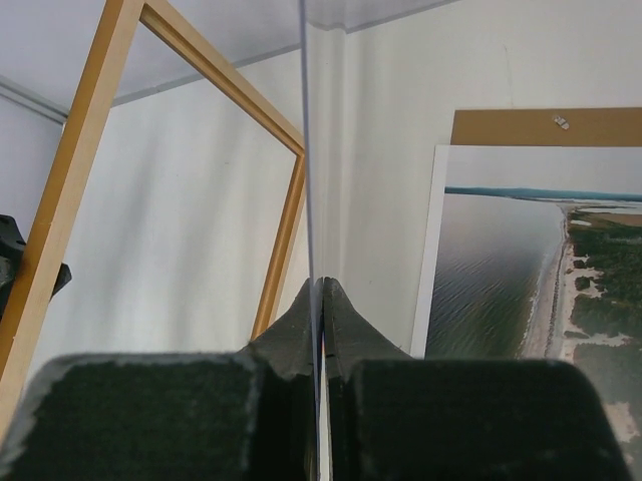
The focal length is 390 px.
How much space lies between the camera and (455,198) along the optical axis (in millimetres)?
486

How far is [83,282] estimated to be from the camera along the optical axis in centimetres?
72.4

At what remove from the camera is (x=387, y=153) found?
21.06 inches

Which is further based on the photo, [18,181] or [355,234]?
[18,181]

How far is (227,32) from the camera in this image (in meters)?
0.620

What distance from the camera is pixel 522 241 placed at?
0.448 meters

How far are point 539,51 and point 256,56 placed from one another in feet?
1.421

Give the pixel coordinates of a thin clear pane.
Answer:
[314, 201]

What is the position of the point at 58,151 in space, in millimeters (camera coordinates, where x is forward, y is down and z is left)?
(272, -64, 187)

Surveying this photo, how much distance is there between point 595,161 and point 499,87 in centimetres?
14.7

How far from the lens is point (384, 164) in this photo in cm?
53.3

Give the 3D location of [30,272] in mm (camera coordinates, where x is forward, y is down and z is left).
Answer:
(260, 20, 198)

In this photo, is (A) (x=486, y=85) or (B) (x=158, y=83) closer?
(A) (x=486, y=85)

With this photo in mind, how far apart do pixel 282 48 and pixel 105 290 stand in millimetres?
522

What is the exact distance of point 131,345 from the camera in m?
0.649

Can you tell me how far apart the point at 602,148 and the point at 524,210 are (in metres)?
0.106

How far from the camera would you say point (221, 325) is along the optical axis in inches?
23.07

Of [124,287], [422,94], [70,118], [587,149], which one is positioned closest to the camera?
[70,118]
